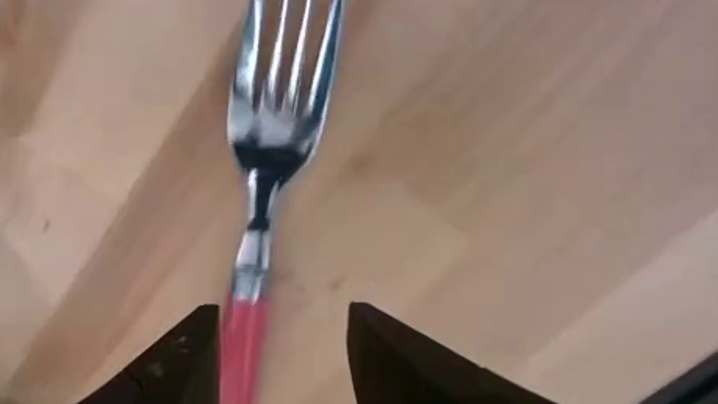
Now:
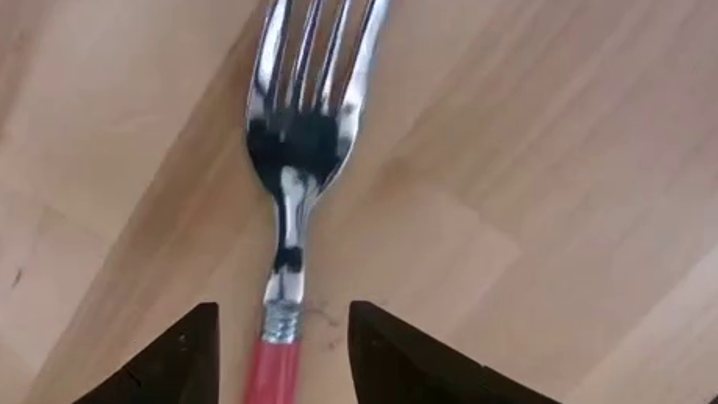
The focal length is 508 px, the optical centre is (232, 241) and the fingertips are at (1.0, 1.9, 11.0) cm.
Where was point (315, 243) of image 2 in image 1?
[283, 219]
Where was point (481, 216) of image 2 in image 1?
[435, 211]
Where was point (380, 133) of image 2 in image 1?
[344, 132]
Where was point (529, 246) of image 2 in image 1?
[480, 240]
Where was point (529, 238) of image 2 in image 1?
[480, 234]
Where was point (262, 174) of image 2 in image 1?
[241, 159]
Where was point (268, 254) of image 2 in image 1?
[241, 225]
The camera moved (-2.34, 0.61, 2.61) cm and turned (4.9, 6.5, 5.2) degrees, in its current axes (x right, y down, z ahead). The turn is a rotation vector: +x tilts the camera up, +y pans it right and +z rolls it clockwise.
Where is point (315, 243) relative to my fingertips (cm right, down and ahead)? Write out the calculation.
Match in image 1: (283, 219)
Lens distortion: small
Without the rotation = (283, 219) rotated by (-4.9, -6.5, -5.2) degrees = (225, 261)
Disparity in x = 225 - 315 = -90 px
Pixels from centre = 225 - 232 = -7 px
Depth = (focal length * move right - pixels from centre * move ahead) / disparity = (508 * (-2.34) - (-7) * 2.61) / (-90) = (-1188.72 - (-18.27)) / (-90) = -1170.45 / (-90) = 13.0 cm
Right of the camera = (x - centre x) * depth / focal length = (315 - 232) * 13.0 / 508 = 2.1 cm
Down from the camera = (y - centre y) * depth / focal length = (243 - 241) * 13.0 / 508 = 0.1 cm
From the fingertips = (right, down, depth) - fingertips = (2.1, 0.1, 13.0) - (1.0, 1.9, 11.0) = (1.1, -1.8, 2.0) cm
Would closing now pinch that exact spot? no
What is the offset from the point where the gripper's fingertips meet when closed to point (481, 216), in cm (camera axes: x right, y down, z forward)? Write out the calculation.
Match in image 1: (435, 211)
Lens distortion: small
Without the rotation = (435, 211) rotated by (-4.9, -6.5, -5.2) degrees = (369, 240)
Disparity in x = 369 - 481 = -112 px
Pixels from centre = 369 - 232 = 137 px
Depth = (focal length * move right - pixels from centre * move ahead) / disparity = (508 * (-2.34) - 137 * 2.61) / (-112) = (-1188.72 - 357.57) / (-112) = -1546.29 / (-112) = 13.8 cm
Right of the camera = (x - centre x) * depth / focal length = (481 - 232) * 13.8 / 508 = 6.8 cm
Down from the camera = (y - centre y) * depth / focal length = (216 - 241) * 13.8 / 508 = -0.7 cm
From the fingertips = (right, down, depth) - fingertips = (6.8, -0.7, 13.8) - (1.0, 1.9, 11.0) = (5.8, -2.6, 2.8) cm
Would closing now pinch that exact spot? no
